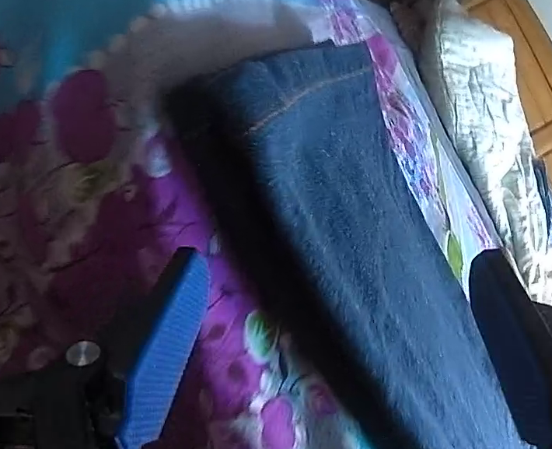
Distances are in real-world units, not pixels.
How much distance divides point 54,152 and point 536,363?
13.5 centimetres

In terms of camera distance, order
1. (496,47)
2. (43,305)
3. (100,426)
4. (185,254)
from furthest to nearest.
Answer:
(496,47)
(43,305)
(185,254)
(100,426)

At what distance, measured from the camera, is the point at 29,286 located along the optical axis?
0.141 meters

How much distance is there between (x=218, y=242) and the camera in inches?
5.68

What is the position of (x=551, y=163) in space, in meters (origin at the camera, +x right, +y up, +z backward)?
(1.132, 0.223, -1.742)

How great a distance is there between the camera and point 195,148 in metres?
0.144

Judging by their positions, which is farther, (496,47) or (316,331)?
(496,47)

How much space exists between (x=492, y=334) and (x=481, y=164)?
132.2cm

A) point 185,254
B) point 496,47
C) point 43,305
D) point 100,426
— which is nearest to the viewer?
point 100,426

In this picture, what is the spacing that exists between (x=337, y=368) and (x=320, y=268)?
0.036 metres

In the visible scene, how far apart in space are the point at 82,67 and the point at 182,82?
0.034 m

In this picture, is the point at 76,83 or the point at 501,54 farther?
the point at 501,54

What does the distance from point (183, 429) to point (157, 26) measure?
0.132 meters

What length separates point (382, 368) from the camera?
16.1cm

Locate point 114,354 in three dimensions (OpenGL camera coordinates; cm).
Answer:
(-3.0, -2.4, -8.3)

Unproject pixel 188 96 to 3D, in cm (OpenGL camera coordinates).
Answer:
(-2.8, 3.9, -14.5)

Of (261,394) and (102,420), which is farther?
(261,394)

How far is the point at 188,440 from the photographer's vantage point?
13.8cm

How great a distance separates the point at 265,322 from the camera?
150mm

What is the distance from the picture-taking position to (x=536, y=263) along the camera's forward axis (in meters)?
1.332

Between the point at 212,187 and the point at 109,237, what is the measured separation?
3.5cm

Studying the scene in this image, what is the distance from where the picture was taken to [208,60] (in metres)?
0.168

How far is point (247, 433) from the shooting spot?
0.453 ft
